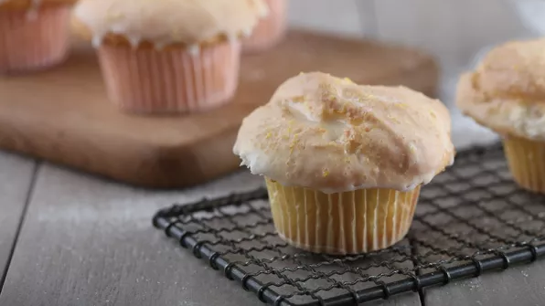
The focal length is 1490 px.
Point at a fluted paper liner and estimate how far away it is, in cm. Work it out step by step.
Location: (340, 217)
Endpoints: (272, 216), (411, 219)
Size in pixels = sqrt((411 - 272)**2 + (219 - 216)**2) = 139 px
Real size ~ 5.0 cm
Depth = focal length * real size / size in pixels = 1490 * 5.0 / 139 = 53.6 cm
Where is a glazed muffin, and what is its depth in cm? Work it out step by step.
Location: (344, 159)
Endpoints: (245, 164), (454, 155)
Size in pixels = sqrt((454 - 245)**2 + (164 - 155)**2) = 209 px
Real size ~ 7.4 cm
Depth = focal length * real size / size in pixels = 1490 * 7.4 / 209 = 52.8 cm
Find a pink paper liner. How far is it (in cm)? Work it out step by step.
Location: (169, 77)
Endpoints: (103, 77), (237, 77)
Size in pixels = 237 - 103 = 134 px
Real size ~ 5.9 cm
Depth = focal length * real size / size in pixels = 1490 * 5.9 / 134 = 65.6 cm
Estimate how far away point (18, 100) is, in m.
0.670
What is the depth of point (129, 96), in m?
0.656
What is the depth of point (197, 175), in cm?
61.1
